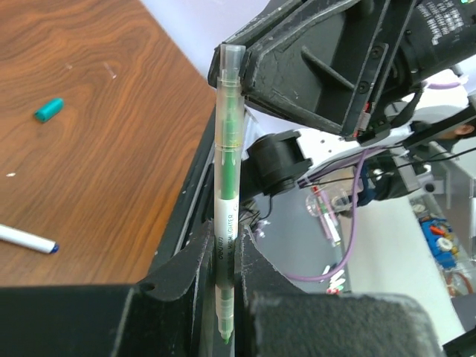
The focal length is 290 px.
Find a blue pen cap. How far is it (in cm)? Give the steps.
Position in the image: (53, 107)
Endpoints: (37, 118), (62, 101)
Size in the image = √((62 - 37)² + (118 - 101)²) = 30 px
Real size ≈ 3.2 cm
Distance = focal length × real size / size in the image = 290 × 3.2 / 30 = 30.9 cm
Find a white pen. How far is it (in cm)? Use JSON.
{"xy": [10, 234], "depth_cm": 22.7}
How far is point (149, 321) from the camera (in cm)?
3.9
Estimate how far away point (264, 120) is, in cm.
75.5
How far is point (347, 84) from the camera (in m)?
0.140
